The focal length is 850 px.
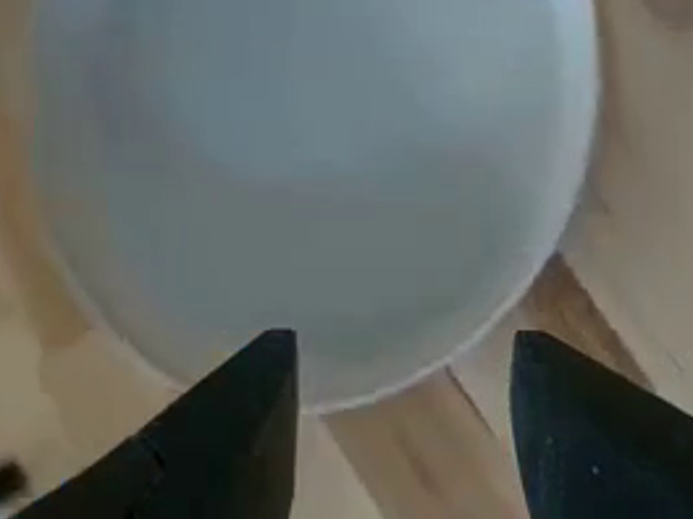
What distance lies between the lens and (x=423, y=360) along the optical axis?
243 millimetres

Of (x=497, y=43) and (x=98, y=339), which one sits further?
(x=98, y=339)

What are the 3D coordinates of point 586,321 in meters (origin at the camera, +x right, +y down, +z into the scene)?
(0.065, 0.016, 0.231)

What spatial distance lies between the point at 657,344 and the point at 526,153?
0.203ft

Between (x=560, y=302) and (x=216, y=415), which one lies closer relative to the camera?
(x=216, y=415)

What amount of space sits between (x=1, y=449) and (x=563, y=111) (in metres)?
0.235

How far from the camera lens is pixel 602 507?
0.080 metres

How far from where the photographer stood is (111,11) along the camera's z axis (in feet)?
0.956

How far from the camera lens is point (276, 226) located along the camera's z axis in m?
0.268

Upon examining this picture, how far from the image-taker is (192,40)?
278 mm

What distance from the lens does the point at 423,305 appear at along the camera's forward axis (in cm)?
25.0

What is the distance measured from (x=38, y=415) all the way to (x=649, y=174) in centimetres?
22.4

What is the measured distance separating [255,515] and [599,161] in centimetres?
17.7

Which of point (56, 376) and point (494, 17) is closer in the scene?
point (494, 17)

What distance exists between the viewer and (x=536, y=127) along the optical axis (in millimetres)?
235

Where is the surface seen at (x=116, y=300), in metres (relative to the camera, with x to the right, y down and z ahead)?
(-0.079, 0.014, 0.294)

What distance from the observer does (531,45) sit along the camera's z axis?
0.234 meters

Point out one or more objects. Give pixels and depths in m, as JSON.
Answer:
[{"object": "light grey plate", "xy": [313, 85], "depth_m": 0.262}]
